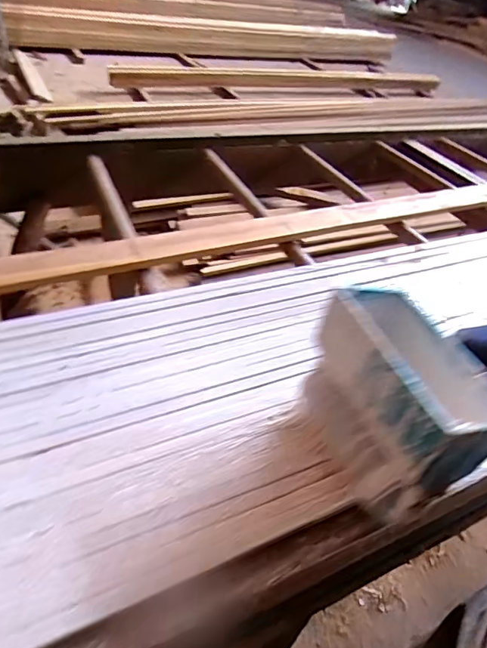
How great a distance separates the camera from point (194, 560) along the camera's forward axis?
1.307ft

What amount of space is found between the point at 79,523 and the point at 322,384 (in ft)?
0.88

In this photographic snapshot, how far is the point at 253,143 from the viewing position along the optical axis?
50.46 inches

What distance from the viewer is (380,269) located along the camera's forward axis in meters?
0.78

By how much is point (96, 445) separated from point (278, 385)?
0.709 feet

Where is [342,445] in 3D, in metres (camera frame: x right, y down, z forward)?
(0.102, 0.124, 0.459)

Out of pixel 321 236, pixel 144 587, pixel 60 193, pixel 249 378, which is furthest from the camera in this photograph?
pixel 60 193

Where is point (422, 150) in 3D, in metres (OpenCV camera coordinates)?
(0.599, -0.582, 1.441)

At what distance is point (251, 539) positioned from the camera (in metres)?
0.42

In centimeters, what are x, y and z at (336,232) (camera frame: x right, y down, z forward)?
(20.3, -20.0, 95.7)

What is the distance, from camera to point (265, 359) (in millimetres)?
586

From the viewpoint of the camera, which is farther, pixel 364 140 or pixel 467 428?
pixel 364 140

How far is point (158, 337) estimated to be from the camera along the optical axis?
0.60m

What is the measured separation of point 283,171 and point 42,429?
1.04m

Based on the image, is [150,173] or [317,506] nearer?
[317,506]

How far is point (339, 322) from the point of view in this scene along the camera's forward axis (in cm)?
44.5

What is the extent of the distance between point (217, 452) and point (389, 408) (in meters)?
0.19

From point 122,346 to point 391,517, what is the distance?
36.9 cm

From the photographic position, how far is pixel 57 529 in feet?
1.34

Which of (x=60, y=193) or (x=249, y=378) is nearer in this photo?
(x=249, y=378)

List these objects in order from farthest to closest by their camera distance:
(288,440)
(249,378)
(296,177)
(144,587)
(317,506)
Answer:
(296,177) → (249,378) → (288,440) → (317,506) → (144,587)

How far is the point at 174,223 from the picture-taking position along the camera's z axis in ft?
8.24

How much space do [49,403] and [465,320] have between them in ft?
1.98
